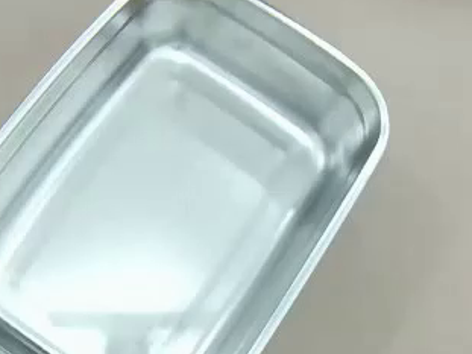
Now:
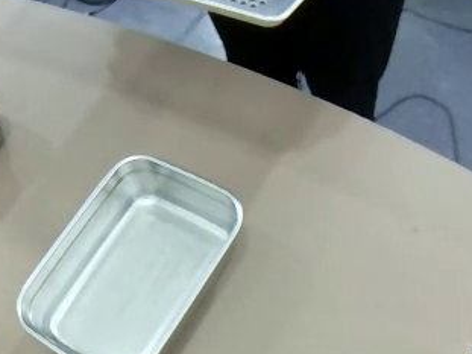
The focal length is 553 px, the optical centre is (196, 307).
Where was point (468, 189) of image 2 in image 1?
out of view
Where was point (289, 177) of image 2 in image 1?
[408, 61]
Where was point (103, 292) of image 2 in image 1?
[84, 225]
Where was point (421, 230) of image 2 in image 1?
out of view
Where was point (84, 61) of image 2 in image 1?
out of view
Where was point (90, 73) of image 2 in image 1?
out of view
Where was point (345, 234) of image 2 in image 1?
out of view
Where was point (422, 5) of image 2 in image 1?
out of view
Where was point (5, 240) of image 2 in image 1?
out of view
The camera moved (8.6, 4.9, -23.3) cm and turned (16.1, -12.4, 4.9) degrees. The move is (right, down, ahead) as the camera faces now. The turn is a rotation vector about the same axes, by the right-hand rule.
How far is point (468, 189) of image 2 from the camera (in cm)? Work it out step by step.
Same point in image 1: out of view, so can't triangulate
Depth by eye ≈ 48.9 cm
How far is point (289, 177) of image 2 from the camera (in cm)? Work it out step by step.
Same point in image 1: (408, 61)
Lens distortion: too large to triangulate
Depth by eye ≈ 51.2 cm
